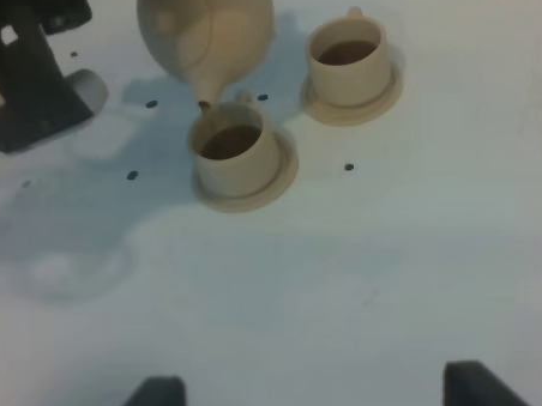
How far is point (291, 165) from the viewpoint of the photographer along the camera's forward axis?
1.550 ft

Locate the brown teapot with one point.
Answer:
(206,13)

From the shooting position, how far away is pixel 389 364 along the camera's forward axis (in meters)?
0.368

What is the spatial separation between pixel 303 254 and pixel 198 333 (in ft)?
0.252

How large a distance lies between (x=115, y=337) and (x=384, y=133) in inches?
8.35

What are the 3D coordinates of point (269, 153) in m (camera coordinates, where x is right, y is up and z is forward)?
(-0.001, 0.030, 0.447)

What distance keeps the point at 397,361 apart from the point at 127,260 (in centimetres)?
18.4

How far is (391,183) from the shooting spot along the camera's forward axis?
1.458 ft

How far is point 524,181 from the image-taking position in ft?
1.382

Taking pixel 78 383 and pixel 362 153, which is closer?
pixel 78 383

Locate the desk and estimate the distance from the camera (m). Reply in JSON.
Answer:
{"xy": [440, 266], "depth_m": 0.398}

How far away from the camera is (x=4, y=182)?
0.532m

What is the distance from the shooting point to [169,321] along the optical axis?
41.9 cm

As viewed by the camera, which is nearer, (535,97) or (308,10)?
(535,97)

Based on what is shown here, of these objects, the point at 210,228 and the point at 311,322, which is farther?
the point at 210,228

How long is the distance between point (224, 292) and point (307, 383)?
0.261 feet

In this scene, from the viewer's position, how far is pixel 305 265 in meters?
0.421

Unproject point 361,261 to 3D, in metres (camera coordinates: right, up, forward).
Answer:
(0.052, -0.034, 0.413)

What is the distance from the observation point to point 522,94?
46.5 cm
